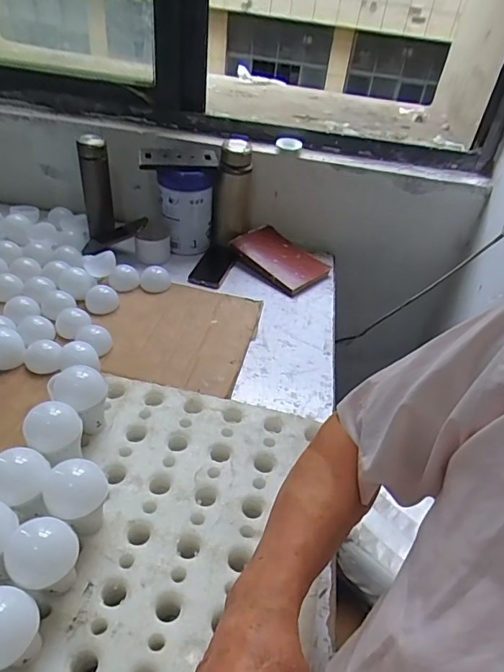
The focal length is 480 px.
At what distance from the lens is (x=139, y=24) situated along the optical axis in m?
1.11

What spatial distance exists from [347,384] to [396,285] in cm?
36.3

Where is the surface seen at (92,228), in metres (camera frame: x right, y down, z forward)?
(-0.384, -0.253, 1.179)

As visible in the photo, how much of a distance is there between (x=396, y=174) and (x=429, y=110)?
672mm

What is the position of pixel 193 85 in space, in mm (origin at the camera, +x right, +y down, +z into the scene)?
(-134, -557, 1139)

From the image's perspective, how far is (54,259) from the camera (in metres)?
1.07

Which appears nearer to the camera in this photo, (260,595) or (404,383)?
(260,595)

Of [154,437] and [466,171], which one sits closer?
[154,437]

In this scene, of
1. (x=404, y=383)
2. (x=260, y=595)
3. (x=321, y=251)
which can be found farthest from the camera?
(x=321, y=251)

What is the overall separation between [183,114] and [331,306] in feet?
1.87

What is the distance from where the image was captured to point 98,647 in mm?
450

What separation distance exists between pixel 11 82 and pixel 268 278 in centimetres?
75.2

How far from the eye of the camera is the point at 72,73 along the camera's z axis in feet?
3.82

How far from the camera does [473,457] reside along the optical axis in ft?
0.91

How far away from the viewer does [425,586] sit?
289 millimetres

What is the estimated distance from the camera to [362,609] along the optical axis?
86.5 cm

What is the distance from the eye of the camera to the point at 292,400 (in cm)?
85.4

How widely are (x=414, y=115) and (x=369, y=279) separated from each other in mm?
660

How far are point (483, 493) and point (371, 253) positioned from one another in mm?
1057

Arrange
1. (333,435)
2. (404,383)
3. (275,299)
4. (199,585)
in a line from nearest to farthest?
(404,383)
(333,435)
(199,585)
(275,299)

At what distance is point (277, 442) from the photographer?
26.28 inches

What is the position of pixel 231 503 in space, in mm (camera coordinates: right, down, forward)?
(-26, 212, 589)

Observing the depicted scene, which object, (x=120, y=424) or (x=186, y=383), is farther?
(x=186, y=383)
